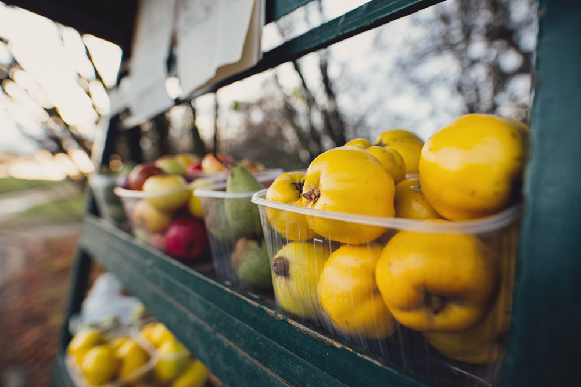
**What's the distance to the green fruit at (243, 205) from the camera position? Answer in mm. A rough figure will do.**
Approximately 337 mm.

**I need to know which of the red apple at (186, 238) and the quince fruit at (437, 279) is farther from the camera.**
The red apple.

**How wide is the quince fruit at (437, 279), so I know how far to open the claw? Answer in mm. A rough figure will do.**
Approximately 75 mm.

**Find the true width of the red apple at (186, 238). Answer in mm. A rough figure will do.**
Approximately 61 mm.

